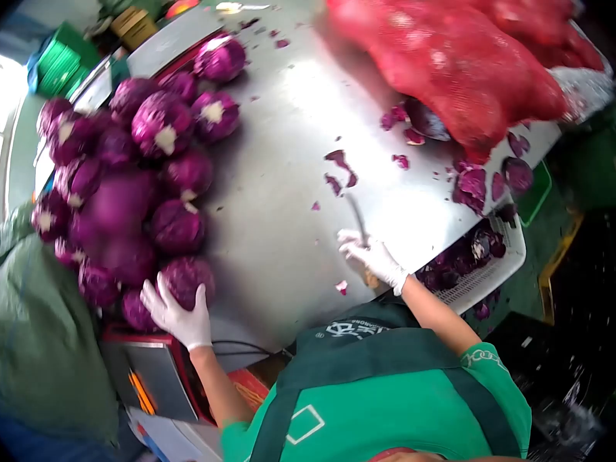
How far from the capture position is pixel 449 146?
48.5 centimetres

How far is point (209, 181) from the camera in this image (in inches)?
18.32

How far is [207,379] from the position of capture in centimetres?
31.4

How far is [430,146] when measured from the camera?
496mm

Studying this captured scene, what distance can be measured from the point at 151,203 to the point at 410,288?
537mm

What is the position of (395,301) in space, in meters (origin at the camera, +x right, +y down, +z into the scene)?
(0.194, 0.154, 0.483)

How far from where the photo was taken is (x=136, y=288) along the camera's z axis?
1.214 feet

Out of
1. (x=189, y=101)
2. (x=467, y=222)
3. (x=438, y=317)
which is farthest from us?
(x=467, y=222)

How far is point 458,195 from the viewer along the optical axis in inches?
18.77

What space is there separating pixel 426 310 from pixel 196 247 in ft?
1.479

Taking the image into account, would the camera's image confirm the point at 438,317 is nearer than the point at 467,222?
Yes

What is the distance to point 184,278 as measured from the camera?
37.6 centimetres

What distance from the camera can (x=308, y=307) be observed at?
0.486 m

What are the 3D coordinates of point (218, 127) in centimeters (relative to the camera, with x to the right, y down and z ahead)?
(-18.0, -20.9, 42.4)

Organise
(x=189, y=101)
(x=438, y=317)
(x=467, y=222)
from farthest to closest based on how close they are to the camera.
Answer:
(x=467, y=222)
(x=189, y=101)
(x=438, y=317)

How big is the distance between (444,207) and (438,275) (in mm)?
536

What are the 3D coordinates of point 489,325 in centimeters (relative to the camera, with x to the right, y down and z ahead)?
(110.9, 57.2, 104.1)

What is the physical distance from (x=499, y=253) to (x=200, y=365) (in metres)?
1.140

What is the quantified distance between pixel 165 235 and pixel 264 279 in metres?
0.224

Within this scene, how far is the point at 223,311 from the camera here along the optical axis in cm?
50.6

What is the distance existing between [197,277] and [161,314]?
0.099m

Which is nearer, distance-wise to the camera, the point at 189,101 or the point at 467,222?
the point at 189,101
